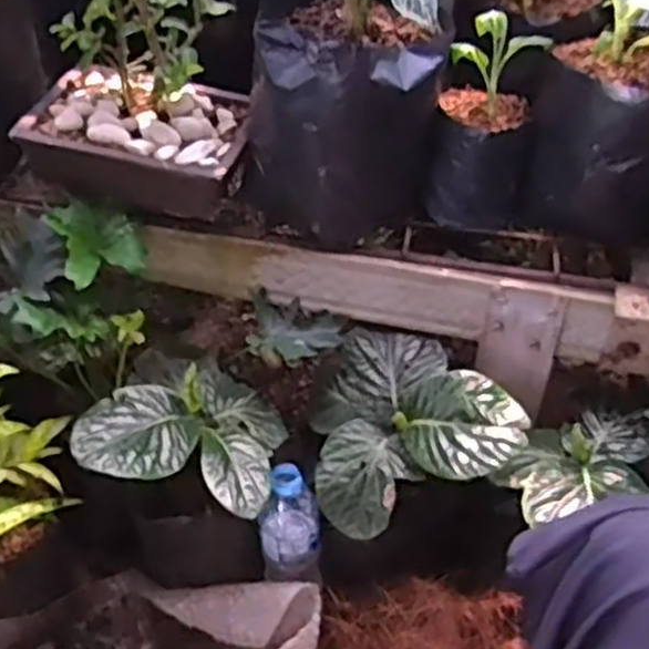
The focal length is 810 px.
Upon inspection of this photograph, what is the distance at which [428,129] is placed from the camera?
32.33 inches

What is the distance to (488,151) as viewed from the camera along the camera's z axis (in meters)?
0.829

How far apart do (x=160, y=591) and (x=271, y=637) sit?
5.28 inches

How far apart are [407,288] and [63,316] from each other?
0.357 m

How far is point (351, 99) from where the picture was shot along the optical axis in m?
0.758

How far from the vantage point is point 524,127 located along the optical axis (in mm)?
814

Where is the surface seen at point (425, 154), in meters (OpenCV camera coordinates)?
(0.101, -0.171, 0.835)

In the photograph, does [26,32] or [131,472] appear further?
[26,32]

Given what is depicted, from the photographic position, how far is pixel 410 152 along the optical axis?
32.67 inches

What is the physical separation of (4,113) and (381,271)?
17.67 inches

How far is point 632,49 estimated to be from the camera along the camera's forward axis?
813mm

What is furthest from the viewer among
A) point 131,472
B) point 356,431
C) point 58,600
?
point 58,600

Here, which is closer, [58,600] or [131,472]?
[131,472]

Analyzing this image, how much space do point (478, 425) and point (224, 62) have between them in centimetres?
54.8

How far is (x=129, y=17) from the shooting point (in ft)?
2.797

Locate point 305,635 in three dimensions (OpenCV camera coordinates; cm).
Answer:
(-2.1, 32.7, 85.2)

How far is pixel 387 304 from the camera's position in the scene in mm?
871

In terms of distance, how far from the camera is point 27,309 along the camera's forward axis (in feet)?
2.575

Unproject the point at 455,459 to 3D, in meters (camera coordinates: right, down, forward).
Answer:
(0.124, 0.128, 0.786)

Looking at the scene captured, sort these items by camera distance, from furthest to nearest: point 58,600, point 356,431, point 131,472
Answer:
1. point 58,600
2. point 356,431
3. point 131,472

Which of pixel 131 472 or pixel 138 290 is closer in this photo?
pixel 131 472

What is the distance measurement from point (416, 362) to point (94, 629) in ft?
1.602

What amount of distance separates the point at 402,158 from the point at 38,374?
481mm
